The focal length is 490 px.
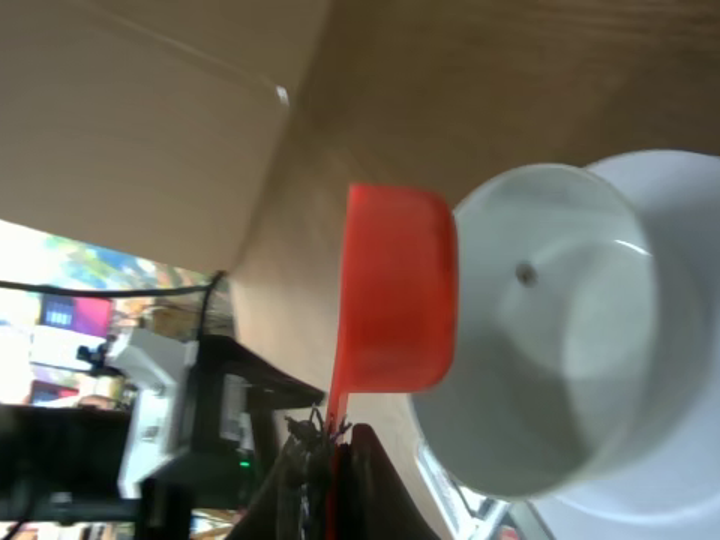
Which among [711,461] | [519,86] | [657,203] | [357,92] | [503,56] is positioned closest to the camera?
[711,461]

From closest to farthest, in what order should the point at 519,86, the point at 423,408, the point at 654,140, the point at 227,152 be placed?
the point at 423,408, the point at 654,140, the point at 519,86, the point at 227,152

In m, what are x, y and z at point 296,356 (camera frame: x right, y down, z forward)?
(-0.078, 0.104, 0.587)

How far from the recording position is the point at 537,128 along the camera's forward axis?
316 millimetres

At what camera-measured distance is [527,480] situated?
0.565ft

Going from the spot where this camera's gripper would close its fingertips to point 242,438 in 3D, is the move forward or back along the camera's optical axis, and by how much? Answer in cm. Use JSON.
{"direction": "forward", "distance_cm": 10.4}

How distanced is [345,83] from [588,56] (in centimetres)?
43.2

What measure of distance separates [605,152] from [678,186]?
90 millimetres

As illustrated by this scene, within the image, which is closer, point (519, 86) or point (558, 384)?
point (558, 384)

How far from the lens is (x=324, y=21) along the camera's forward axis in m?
0.872

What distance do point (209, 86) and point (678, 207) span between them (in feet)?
2.787

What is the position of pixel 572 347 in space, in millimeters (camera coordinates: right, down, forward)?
(87, 32, 202)

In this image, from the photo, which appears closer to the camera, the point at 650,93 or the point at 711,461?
the point at 711,461

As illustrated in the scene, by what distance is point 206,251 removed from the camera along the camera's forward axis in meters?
1.022

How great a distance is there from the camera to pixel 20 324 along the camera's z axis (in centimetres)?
235.7

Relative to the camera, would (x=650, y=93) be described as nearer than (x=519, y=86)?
Yes

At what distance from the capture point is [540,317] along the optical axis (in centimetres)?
21.9

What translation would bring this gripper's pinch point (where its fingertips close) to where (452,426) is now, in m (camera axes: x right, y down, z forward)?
(0.043, 0.032, 0.114)

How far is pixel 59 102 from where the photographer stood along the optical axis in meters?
0.798

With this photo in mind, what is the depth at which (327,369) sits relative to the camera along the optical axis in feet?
1.644

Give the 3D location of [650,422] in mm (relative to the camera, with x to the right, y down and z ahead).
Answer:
(84, 44, 142)

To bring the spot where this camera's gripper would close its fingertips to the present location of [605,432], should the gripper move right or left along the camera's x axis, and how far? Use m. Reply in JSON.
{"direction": "right", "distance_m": 0.092}

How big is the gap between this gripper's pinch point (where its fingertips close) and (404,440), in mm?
280

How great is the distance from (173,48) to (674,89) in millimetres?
806

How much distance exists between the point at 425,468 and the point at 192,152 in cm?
78.7

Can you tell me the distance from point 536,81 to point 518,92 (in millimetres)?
16

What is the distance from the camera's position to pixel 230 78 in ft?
2.866
